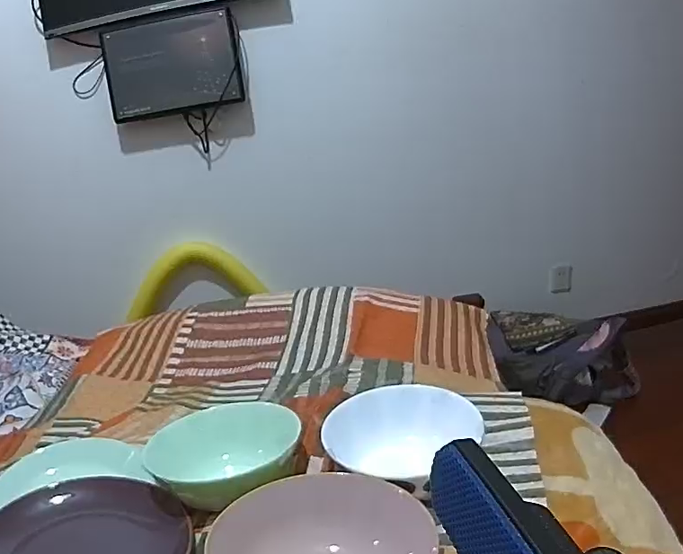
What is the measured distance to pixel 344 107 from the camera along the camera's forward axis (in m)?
1.61

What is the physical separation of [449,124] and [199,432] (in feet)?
4.59

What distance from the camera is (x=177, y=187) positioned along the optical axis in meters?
1.60

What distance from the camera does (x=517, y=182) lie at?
5.757ft

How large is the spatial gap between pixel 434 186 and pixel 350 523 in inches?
56.60

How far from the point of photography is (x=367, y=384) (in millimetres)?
676

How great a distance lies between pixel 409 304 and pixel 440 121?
0.91 metres

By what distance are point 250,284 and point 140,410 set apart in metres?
0.97

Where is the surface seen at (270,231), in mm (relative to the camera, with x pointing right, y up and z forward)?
(-213, 139, 1677)

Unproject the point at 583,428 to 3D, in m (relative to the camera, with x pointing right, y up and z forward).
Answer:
(0.258, -0.149, 0.522)

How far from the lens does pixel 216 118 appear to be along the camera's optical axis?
155.8 cm

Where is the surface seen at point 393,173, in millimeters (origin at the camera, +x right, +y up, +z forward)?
(165, 312, 1684)

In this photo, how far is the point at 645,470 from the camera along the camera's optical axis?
1.26 m

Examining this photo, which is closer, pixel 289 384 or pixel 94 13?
pixel 289 384

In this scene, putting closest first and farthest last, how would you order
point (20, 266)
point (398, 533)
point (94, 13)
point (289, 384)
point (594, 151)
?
point (398, 533) < point (289, 384) < point (94, 13) < point (20, 266) < point (594, 151)

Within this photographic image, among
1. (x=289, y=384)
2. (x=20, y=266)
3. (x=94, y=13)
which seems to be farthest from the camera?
(x=20, y=266)

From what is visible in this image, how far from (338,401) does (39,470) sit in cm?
33.0

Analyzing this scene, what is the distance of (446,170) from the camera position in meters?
1.71

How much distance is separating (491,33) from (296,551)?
1.65 meters

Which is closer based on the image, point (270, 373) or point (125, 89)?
point (270, 373)

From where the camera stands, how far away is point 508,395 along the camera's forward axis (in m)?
0.57

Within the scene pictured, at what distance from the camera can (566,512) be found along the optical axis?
39.6 centimetres

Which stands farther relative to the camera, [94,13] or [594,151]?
[594,151]
